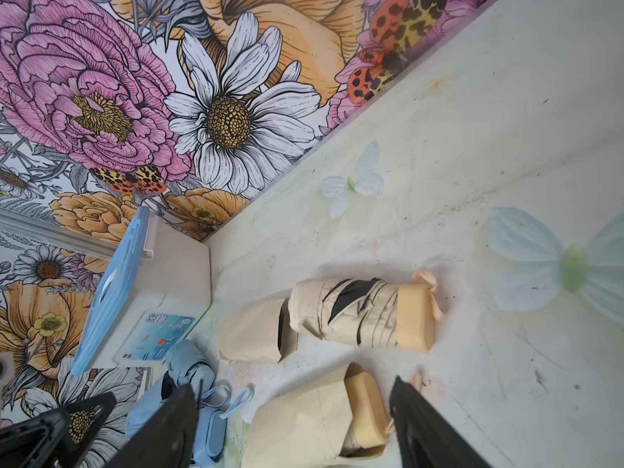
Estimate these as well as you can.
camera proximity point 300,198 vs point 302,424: Point 302,424.
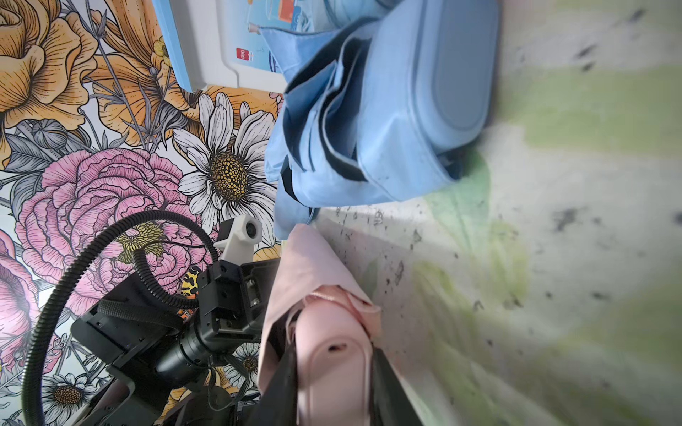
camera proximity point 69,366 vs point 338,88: Point 338,88.
